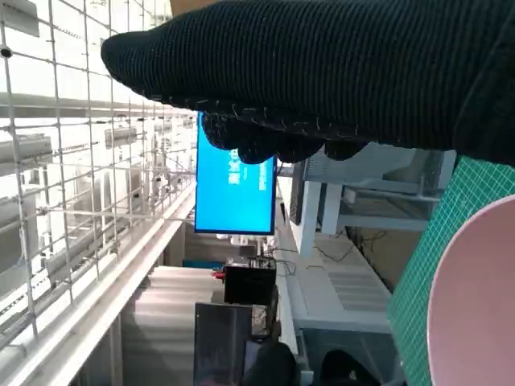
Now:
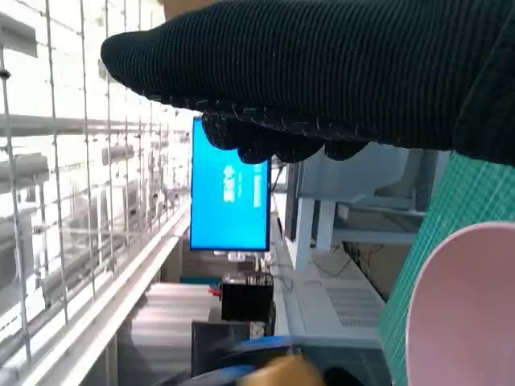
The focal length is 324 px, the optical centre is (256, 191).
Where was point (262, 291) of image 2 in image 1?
[265, 275]
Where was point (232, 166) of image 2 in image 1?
hidden
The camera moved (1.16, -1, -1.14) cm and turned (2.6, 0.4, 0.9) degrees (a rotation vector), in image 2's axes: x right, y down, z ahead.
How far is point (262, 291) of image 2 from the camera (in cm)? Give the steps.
Match in image 1: (265, 275)
Lens distortion: small
Corrected for the turn = (265, 275) rotated by (-2.6, -0.4, -0.9) degrees = (264, 291)
Shift in x = 264 - 262 = 2 px, too small to triangulate
Depth by eye ≈ 211.4 cm
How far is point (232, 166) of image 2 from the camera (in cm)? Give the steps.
Match in image 1: hidden, so can't triangulate
Depth by eye ≈ 135.4 cm
